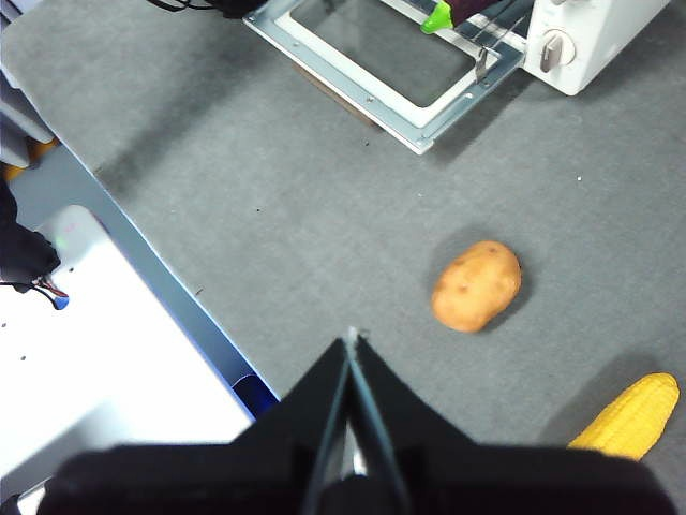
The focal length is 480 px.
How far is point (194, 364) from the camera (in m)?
0.49
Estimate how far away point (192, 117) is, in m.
0.60
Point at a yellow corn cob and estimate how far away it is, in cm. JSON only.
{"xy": [627, 428], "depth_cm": 37.2}
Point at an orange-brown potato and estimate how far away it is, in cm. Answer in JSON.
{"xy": [479, 283], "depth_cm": 41.6}
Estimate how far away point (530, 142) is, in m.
0.52
